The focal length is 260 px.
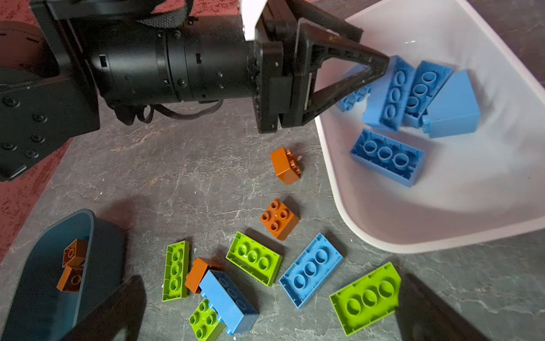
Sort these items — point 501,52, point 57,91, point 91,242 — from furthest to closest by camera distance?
point 91,242
point 501,52
point 57,91

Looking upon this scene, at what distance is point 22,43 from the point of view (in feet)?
0.467

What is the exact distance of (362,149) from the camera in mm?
279

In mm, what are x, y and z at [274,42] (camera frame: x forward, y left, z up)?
(144, -1, 70)

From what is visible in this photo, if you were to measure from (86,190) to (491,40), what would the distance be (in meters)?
0.679

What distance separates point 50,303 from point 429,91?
609mm

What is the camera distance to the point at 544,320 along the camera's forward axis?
197 mm

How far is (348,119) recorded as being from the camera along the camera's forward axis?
0.317 metres

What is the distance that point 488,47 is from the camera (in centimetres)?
21.8

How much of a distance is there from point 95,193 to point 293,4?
523 millimetres

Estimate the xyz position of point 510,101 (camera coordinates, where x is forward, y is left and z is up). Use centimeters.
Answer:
(21.4, -19.7, 5.4)

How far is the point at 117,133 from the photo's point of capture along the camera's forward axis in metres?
0.571

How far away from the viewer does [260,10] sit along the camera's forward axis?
14.8 cm

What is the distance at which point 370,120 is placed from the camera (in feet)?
0.887

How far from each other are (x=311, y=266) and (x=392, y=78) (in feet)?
0.656

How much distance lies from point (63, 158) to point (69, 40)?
66.5cm

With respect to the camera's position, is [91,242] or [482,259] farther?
[91,242]

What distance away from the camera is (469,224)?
0.229 m

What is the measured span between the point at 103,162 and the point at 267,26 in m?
0.542

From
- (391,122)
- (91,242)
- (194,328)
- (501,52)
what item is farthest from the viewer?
(91,242)

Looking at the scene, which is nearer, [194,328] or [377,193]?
[377,193]

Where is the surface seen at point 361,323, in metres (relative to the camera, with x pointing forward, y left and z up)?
(0.238, -0.077, -0.122)

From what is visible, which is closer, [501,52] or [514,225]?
[514,225]
